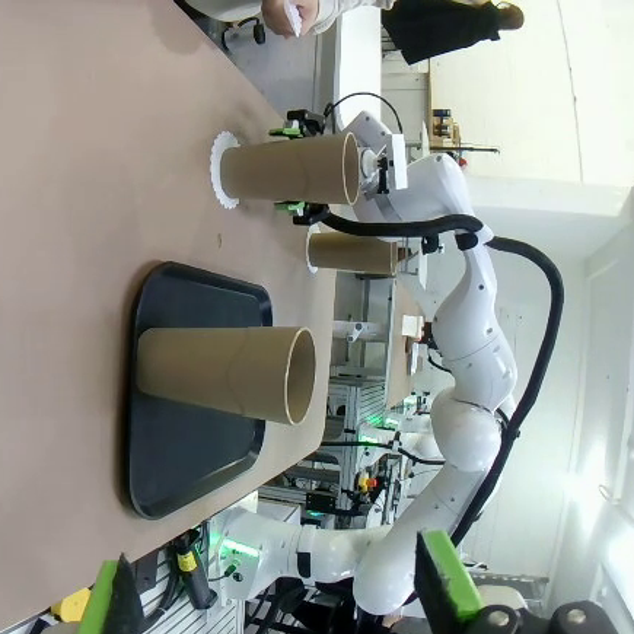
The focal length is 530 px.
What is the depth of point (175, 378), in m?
0.46
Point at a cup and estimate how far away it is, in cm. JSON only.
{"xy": [255, 372], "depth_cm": 42.7}
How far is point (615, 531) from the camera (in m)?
3.17
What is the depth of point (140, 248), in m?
0.48
